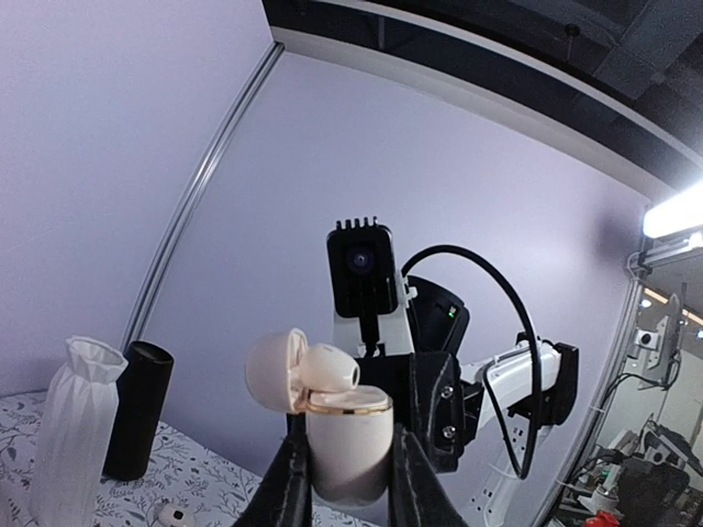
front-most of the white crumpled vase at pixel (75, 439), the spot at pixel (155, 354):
The white crumpled vase at pixel (75, 439)
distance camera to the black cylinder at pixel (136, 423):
17 inches
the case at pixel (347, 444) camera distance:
3 inches
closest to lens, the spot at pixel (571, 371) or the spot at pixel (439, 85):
The spot at pixel (571, 371)
